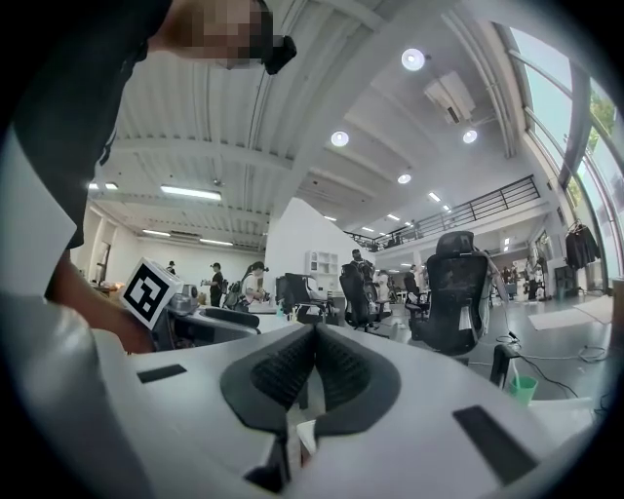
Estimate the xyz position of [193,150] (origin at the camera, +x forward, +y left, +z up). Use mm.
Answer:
(1468, 1690, 1400)

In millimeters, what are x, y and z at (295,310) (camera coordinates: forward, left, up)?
(1400, 191, -589)

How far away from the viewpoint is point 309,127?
56.41 inches

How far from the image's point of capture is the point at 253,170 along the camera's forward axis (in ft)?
7.164

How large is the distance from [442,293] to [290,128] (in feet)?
7.501

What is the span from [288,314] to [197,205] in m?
3.456

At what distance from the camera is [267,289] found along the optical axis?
3.038m

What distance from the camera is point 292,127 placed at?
1497 mm

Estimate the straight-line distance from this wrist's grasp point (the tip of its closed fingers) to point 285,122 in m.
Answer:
2.102

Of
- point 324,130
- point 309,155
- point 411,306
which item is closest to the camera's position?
point 411,306

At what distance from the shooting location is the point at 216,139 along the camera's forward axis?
59.73 inches

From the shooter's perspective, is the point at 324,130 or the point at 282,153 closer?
the point at 324,130

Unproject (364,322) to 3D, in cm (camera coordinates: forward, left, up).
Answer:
(183.6, -66.2, -96.1)

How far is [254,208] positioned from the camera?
3.347m

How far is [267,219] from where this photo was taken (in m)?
3.712

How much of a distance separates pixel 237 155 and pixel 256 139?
350mm

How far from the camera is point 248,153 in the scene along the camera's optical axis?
69.34 inches

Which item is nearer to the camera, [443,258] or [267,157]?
[443,258]

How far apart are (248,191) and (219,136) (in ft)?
4.231

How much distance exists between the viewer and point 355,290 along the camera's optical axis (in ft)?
6.525

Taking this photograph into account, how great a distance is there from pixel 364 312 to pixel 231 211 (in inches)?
141.70

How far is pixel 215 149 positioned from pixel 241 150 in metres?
0.363

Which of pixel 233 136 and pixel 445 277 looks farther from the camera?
pixel 233 136

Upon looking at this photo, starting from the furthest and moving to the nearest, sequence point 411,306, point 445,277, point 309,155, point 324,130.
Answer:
point 309,155 → point 324,130 → point 411,306 → point 445,277

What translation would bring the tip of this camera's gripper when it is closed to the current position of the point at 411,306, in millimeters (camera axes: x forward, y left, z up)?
(1030, -868, -441)

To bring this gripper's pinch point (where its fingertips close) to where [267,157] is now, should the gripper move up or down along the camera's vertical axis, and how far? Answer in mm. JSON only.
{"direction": "up", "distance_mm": 1407}

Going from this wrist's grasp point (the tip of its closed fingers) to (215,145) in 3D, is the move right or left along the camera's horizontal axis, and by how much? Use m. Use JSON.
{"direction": "left", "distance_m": 1.382}
